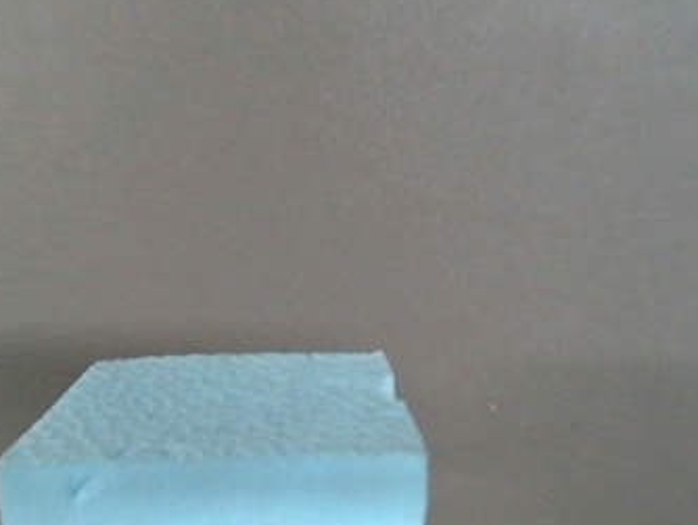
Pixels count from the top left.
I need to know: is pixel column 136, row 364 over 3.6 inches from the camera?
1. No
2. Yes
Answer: 2
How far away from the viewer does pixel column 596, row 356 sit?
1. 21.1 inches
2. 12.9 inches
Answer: 2
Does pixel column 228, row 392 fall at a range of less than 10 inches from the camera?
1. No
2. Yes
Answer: 2
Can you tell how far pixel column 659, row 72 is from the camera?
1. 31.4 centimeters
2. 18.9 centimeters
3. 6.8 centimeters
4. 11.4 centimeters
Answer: 1
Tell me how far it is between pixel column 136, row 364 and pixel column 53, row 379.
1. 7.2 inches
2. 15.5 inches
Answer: 1
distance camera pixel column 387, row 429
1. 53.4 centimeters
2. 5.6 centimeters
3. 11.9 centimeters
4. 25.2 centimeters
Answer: 3
